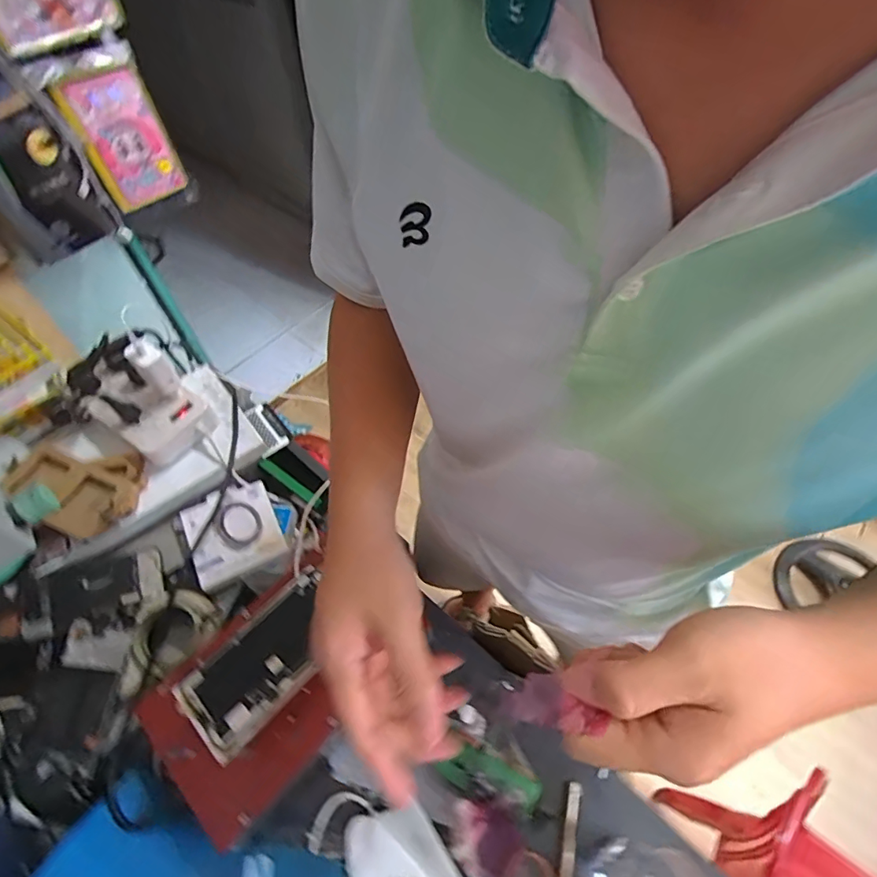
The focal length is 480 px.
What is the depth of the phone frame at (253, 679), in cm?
44.5
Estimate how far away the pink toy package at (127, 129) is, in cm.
97.3
